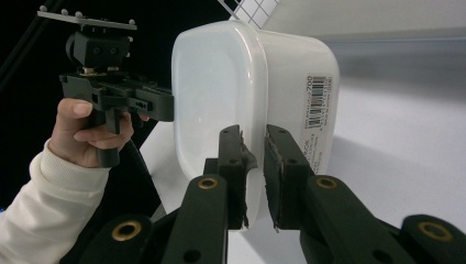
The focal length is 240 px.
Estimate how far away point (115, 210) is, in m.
1.262
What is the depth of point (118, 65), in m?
0.256
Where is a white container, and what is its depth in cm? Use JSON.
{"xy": [256, 79], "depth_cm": 10.7}
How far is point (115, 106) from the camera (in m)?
0.216
